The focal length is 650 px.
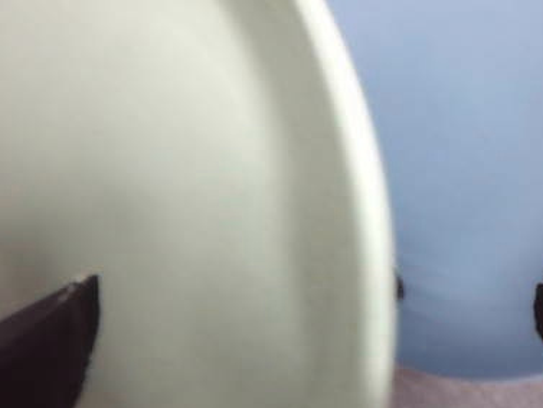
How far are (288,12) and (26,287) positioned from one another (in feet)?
0.408

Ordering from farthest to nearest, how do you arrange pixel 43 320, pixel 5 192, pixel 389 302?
1. pixel 5 192
2. pixel 389 302
3. pixel 43 320

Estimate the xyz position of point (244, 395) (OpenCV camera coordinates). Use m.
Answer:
(-0.006, 0.044, 0.154)

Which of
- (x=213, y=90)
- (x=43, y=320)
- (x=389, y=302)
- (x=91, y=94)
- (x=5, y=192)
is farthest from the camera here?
(x=5, y=192)

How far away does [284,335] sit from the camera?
15.0cm

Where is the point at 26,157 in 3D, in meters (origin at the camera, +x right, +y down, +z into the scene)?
(-0.075, -0.015, 0.209)

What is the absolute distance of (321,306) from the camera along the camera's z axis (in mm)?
144

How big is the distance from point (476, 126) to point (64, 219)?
132 millimetres

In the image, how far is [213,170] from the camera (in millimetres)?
165

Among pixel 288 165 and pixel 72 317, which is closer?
pixel 72 317

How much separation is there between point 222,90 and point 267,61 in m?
0.014

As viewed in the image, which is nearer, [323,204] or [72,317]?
[72,317]

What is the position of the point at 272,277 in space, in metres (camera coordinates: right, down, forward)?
(0.000, 0.017, 0.154)

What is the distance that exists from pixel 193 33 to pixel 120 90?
30 millimetres

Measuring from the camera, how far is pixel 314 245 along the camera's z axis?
14.7cm

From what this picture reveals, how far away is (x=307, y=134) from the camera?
15.0 centimetres

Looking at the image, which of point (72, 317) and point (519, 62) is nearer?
point (72, 317)

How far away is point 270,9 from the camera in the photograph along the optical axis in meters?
0.152

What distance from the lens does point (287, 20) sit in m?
0.150

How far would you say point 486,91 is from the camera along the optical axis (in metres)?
0.205

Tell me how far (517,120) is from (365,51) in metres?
0.063

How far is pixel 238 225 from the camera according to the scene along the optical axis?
16.1 cm

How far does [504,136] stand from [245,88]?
0.092 metres
